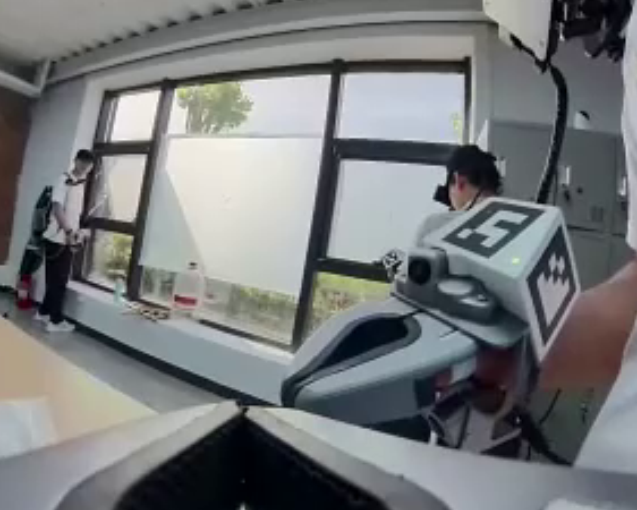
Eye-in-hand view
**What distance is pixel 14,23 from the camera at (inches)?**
79.2 in.

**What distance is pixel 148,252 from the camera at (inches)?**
112.7 in.

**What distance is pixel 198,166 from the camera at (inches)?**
108.0 in.

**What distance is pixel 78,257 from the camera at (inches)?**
122.5 in.

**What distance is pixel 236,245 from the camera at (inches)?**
103.3 in.

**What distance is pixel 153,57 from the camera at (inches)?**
101.1 in.

